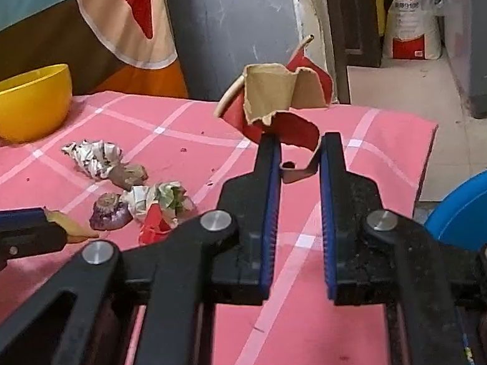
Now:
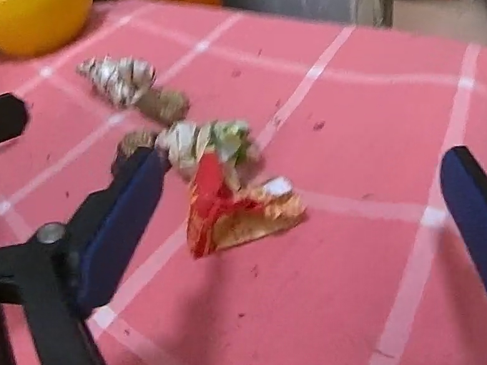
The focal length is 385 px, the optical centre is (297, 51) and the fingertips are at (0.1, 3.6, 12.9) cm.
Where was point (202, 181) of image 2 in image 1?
[147, 223]
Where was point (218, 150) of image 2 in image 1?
[160, 202]
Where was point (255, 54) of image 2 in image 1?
[199, 134]
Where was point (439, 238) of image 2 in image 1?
[308, 253]
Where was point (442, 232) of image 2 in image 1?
[312, 249]
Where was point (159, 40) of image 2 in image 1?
[126, 126]
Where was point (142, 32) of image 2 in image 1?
[113, 120]
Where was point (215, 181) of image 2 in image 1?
[156, 221]
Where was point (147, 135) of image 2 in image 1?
[113, 196]
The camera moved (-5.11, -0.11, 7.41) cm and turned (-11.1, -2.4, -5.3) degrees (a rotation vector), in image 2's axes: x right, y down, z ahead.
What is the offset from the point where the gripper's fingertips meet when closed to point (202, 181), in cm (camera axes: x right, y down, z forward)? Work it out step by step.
In image 1: (147, 223)
Lens distortion: too large to triangulate
Depth ≈ 16.0 cm
Right of the camera ≈ -4.2 cm
Down from the camera ≈ 5.8 cm
From the fingertips = (right, down, depth) - fingertips = (-4.2, 5.8, 16.0) - (0.1, 3.6, 12.9) = (-4.3, 2.2, 3.1) cm
Between the fingers? no
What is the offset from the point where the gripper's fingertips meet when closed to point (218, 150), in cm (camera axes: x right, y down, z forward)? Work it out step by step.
In image 1: (160, 202)
Lens distortion: too large to triangulate
Depth ≈ 18.1 cm
Right of the camera ≈ -3.9 cm
Down from the camera ≈ 4.8 cm
From the fingertips = (right, down, depth) - fingertips = (-3.9, 4.8, 18.1) - (0.1, 3.6, 12.9) = (-4.0, 1.2, 5.2) cm
Between the fingers? no
